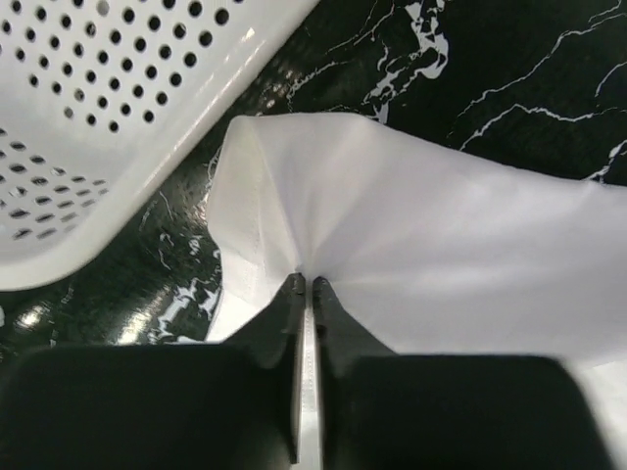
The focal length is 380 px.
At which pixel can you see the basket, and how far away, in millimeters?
(118, 117), 189 millimeters

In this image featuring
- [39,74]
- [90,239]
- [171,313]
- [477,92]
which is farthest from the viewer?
[171,313]

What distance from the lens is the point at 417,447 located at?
3.0 centimetres

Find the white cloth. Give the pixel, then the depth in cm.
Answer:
[411, 235], 18.1 cm

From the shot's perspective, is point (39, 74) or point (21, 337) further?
point (21, 337)

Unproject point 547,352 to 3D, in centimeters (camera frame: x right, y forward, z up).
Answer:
(12.1, 19.7, -5.9)

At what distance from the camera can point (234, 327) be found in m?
0.231

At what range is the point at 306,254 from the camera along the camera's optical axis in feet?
0.546

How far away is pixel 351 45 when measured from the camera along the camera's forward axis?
166mm

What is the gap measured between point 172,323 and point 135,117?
0.417 feet

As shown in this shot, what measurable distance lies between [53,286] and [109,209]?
0.567ft

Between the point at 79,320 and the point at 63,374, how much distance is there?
0.866ft

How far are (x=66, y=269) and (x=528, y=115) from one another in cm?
19.3

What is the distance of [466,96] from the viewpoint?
16.7 centimetres

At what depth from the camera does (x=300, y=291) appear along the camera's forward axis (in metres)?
0.124

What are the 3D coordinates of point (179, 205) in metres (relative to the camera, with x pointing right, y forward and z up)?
(-0.074, 0.209, 0.018)

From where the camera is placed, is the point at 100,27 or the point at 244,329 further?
the point at 100,27

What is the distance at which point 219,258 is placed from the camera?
0.717 ft

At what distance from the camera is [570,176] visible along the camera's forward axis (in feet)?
0.569
